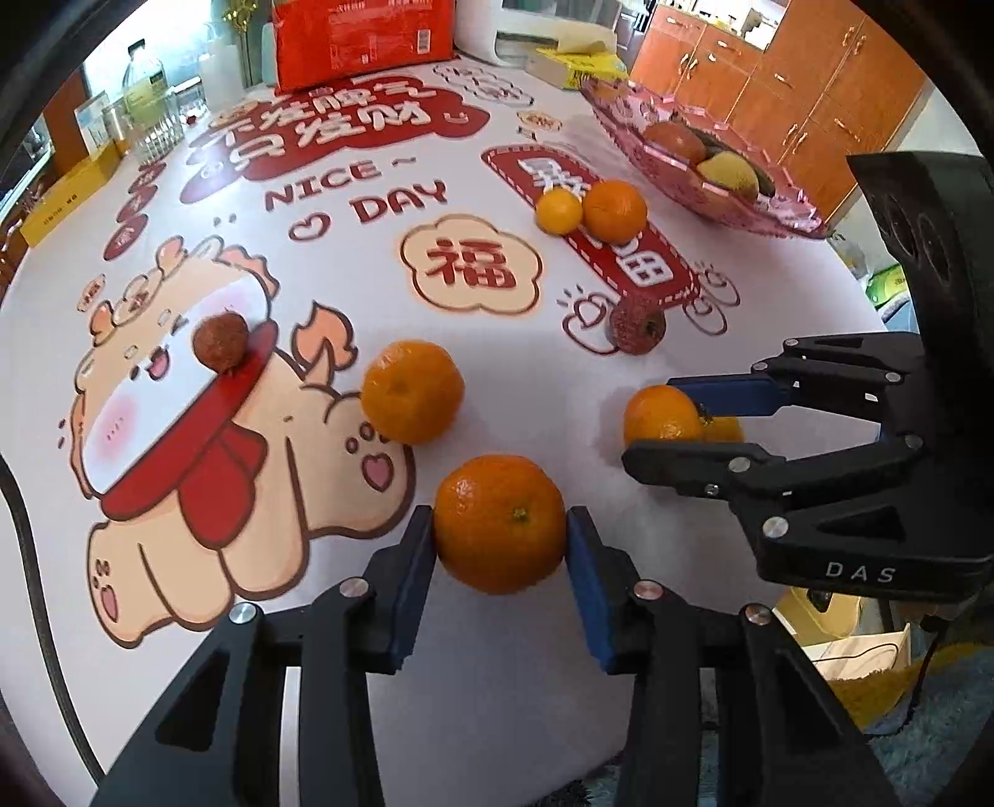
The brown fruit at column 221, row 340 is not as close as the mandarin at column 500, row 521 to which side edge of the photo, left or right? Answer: Right
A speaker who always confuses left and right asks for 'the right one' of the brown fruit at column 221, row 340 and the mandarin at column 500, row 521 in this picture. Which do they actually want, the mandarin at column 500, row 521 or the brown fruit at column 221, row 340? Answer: The brown fruit
